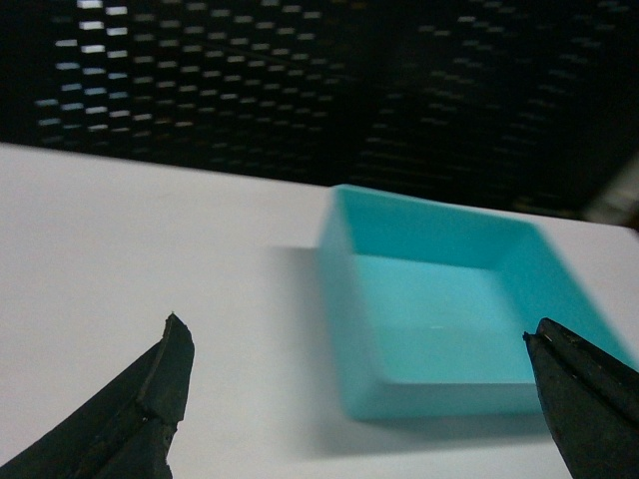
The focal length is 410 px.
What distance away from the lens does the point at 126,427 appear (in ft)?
0.23

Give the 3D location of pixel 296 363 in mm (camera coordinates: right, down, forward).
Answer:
(-30, 106, 373)

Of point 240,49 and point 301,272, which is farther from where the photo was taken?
point 240,49

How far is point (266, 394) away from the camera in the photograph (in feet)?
1.13

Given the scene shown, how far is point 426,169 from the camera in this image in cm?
89.4

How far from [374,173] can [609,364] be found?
82.9cm

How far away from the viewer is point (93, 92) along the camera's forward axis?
2.197 feet

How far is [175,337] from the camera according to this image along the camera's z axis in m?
0.09

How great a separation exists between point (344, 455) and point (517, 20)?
79.2cm

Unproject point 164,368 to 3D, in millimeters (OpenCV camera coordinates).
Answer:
(-33, 24, 81)

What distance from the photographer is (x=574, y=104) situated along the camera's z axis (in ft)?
2.82

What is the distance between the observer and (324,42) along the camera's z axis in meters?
0.70

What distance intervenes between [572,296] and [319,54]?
1.838ft

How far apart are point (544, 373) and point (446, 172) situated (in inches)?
34.06

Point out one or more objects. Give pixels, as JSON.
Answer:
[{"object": "box", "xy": [449, 298]}]

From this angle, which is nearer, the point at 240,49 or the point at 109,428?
the point at 109,428

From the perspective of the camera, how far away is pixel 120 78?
0.67 m

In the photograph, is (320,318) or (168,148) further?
(168,148)
